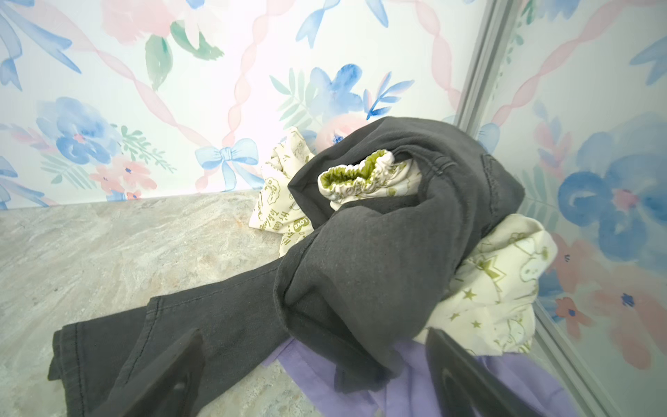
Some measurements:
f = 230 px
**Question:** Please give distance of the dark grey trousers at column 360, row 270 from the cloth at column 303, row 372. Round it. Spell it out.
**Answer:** Nineteen centimetres

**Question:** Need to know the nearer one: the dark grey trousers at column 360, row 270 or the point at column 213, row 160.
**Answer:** The dark grey trousers at column 360, row 270

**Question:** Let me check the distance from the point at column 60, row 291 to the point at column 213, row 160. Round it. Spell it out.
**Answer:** Thirty-three centimetres

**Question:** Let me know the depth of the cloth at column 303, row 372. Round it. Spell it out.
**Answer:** Twenty-seven centimetres

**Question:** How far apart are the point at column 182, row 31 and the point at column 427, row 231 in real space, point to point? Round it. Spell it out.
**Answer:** Forty-eight centimetres

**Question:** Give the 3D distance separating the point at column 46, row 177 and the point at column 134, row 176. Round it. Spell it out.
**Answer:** Twenty-one centimetres

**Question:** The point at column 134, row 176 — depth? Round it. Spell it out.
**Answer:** Fifty-five centimetres

